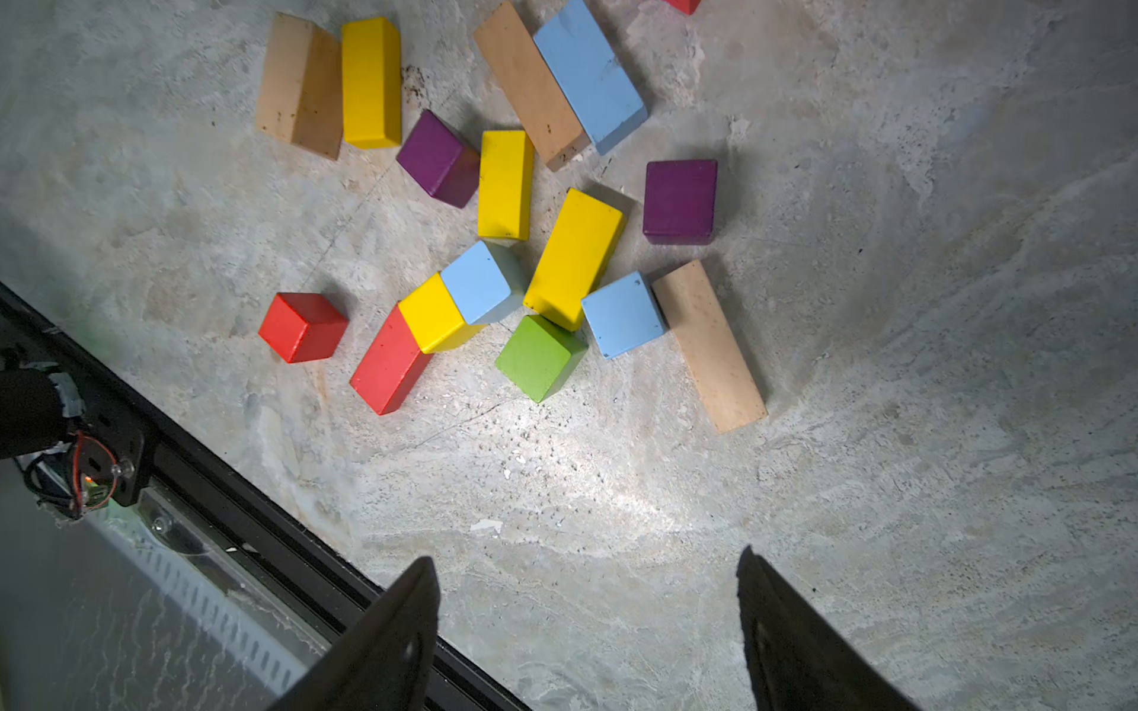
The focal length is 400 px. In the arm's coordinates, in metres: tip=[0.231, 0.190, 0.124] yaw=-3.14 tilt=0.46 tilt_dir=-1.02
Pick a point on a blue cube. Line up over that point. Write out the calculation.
Blue cube: at (622, 312)
Spot straight below the gripper: (639, 436)
Gap right in the image ≈ -0.005 m
Gap up in the image ≈ 0.061 m
Image right, in the arm's axes = (cos(yaw), sin(yaw)) = (cos(-3.14), sin(-3.14)) = (-1.000, -0.002)
Image up, in the arm's axes = (-sin(yaw), cos(yaw)) = (0.002, -1.000)
Move = gap right × image right + gap up × image up = -0.005 × (-1.000, -0.002) + 0.061 × (0.002, -1.000) = (0.005, -0.061) m
Goal = tip + move = (0.231, 0.190) + (0.005, -0.061) = (0.236, 0.129) m
Length of the move = √(0.005² + (-0.061)²) = 0.061 m
Lined up before the move (within 0.02 m)? 0.061 ≥ 0.02, so no
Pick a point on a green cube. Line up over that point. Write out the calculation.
Green cube: at (543, 351)
Spot straight below the gripper: (639, 436)
Gap right in the image ≈ -0.043 m
Gap up in the image ≈ 0.043 m
Image right, in the arm's axes = (cos(yaw), sin(yaw)) = (cos(-3.14), sin(-3.14)) = (-1.000, -0.002)
Image up, in the arm's axes = (-sin(yaw), cos(yaw)) = (0.002, -1.000)
Move = gap right × image right + gap up × image up = -0.043 × (-1.000, -0.002) + 0.043 × (0.002, -1.000) = (0.043, -0.043) m
Goal = tip + move = (0.231, 0.190) + (0.043, -0.043) = (0.274, 0.147) m
Length of the move = √(0.043² + (-0.043)²) = 0.061 m
Lined up before the move (within 0.02 m)? 0.061 ≥ 0.02, so no
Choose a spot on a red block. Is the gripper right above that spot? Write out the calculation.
Red block: at (302, 329)
Spot straight below the gripper: (639, 436)
Gap right in the image ≈ -0.192 m
Gap up in the image ≈ 0.051 m
Image right, in the arm's axes = (cos(yaw), sin(yaw)) = (cos(-3.14), sin(-3.14)) = (-1.000, -0.002)
Image up, in the arm's axes = (-sin(yaw), cos(yaw)) = (0.002, -1.000)
Move = gap right × image right + gap up × image up = -0.192 × (-1.000, -0.002) + 0.051 × (0.002, -1.000) = (0.192, -0.051) m
Goal = tip + move = (0.231, 0.190) + (0.192, -0.051) = (0.423, 0.139) m
Length of the move = √(0.192² + (-0.051)²) = 0.199 m
Lined up (within 0.02 m)? 0.199 ≥ 0.02, so no
